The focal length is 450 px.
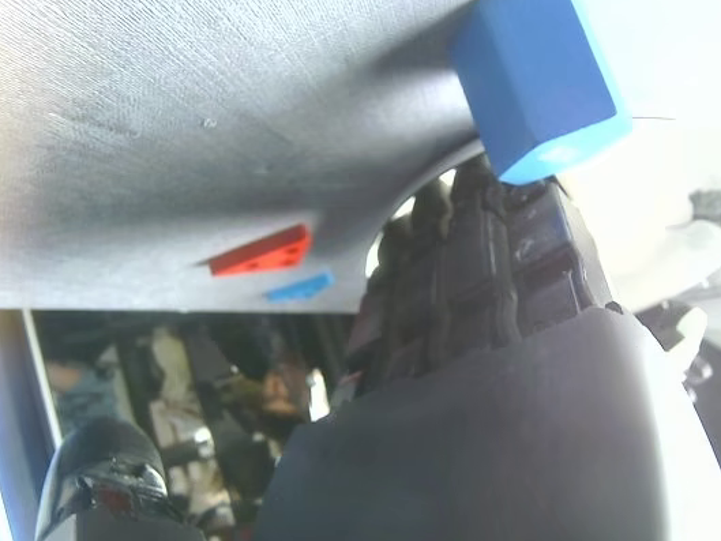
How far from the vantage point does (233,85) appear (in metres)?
0.103

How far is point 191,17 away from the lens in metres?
0.082

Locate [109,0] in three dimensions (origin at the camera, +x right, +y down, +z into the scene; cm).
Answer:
(-3.9, -4.2, 7.4)

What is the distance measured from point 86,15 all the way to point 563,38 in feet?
0.284

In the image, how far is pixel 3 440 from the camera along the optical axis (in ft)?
1.328

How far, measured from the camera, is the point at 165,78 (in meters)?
0.095

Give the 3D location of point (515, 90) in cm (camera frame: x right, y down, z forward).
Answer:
(3.2, -3.7, 9.4)

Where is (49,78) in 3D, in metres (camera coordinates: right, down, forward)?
(-0.056, -0.035, 0.086)

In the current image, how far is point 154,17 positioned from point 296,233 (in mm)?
136

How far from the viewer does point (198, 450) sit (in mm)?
2111

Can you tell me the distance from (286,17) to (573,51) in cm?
5.7

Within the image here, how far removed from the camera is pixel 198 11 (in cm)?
8.2

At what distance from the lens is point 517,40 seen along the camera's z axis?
0.095 meters

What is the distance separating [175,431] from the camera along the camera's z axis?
83.72 inches

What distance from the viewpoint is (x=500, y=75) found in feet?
0.318

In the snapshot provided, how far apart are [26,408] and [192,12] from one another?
49.8 centimetres
